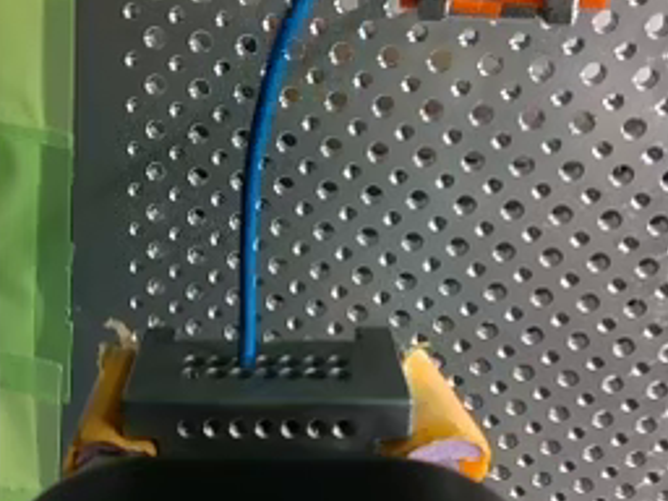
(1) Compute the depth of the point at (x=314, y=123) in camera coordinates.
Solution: The point at (x=314, y=123) sits about 13.7 inches away.
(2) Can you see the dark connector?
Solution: Yes
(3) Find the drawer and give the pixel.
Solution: I don't see any drawer in this image.
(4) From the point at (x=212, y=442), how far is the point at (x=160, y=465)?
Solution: approx 1.2 inches
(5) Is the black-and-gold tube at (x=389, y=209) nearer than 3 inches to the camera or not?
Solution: This photo doesn't show any black-and-gold tube.
